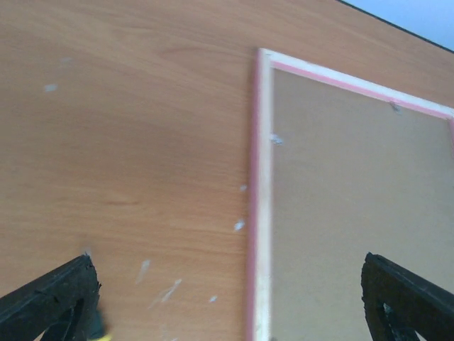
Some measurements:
Q: what sideways move puts the gripper in line with the pink frame rail? No need to be exact.
A: 53 mm to the right
Q: Tool tip moves 100 mm along its heading. Still short of the backing board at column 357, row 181 afterwards? True or false?
A: True
Q: How much reach is still needed along the approach axis to get level with the pink frame rail? No need to be exact.
A: 303 mm
Q: How far left/right must the TCP travel to sit in line with the backing board? No need to be exact.
A: 157 mm to the right
